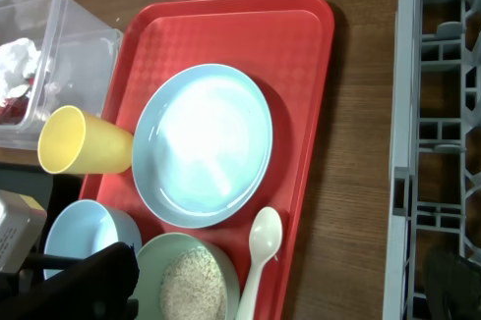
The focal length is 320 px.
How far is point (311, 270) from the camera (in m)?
0.297
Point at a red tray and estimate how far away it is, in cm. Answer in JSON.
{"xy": [264, 33], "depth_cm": 37.1}
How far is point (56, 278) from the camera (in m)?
0.068
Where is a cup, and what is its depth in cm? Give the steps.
Location: (85, 144)
Edges: (85, 112), (85, 173)
Size in pixels = 173 − 112 = 61 px
Actual size ≈ 6.8 cm
Distance = focal length × actual size / size in pixels = 320 × 6.8 / 61 = 35.7 cm
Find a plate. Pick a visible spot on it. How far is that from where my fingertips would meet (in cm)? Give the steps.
Where the fingertips would meet: pixel (276, 259), depth ≈ 9.5 cm
Plate: pixel (203, 136), depth ≈ 37.1 cm
Ahead = object depth − fingertip depth = 37.1 − 9.5 = 27.6 cm
Right of the fingertips ≈ -8.6 cm
Down from the fingertips ≈ -4.1 cm
Distance = √(ahead² + right² + down²) = √(27.6² + (-8.6)² + (-4.1)²) = 29.2 cm
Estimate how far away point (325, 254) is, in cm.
29.6
